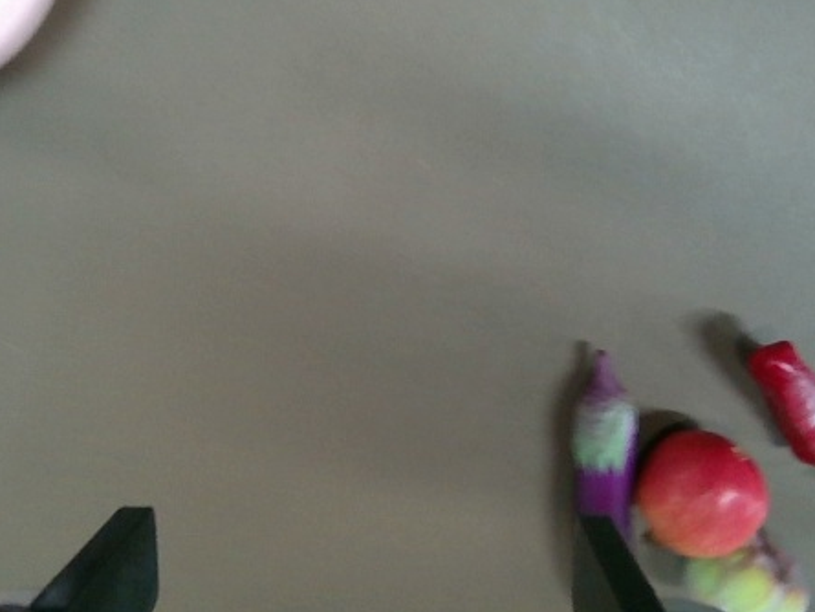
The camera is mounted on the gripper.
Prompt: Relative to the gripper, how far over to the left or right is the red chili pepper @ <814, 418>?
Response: Right by 26.5 cm

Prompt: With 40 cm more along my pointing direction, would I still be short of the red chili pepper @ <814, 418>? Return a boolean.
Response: False

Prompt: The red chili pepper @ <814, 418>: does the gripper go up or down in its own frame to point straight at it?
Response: Down

